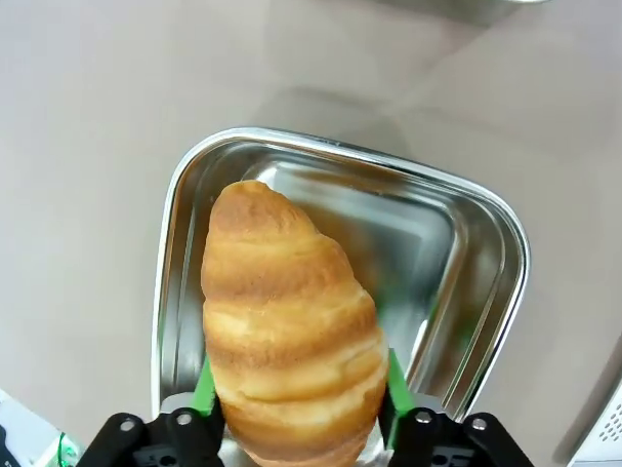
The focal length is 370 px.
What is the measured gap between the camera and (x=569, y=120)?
0.455ft

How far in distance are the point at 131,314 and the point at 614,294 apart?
11.07 inches

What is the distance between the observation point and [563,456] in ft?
0.60

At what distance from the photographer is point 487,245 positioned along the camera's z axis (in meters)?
0.16

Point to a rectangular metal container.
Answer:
(504,248)

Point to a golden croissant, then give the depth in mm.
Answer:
[290,341], 97 mm

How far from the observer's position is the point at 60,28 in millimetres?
165

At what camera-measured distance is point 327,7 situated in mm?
145

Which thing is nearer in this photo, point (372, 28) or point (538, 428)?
point (372, 28)

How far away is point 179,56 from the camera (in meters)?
0.16

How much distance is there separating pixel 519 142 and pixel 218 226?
5.25 inches

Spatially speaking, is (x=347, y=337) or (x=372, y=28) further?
(x=372, y=28)

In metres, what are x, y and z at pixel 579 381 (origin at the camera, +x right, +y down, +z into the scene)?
(0.162, 0.087, 0.169)

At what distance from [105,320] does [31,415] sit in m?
0.39

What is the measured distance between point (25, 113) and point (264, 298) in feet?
0.71

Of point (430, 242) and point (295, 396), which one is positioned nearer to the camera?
point (295, 396)

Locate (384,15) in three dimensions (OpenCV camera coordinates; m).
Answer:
(0.032, -0.096, 0.142)

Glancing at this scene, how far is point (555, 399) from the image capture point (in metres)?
0.17

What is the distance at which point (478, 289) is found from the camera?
0.525ft
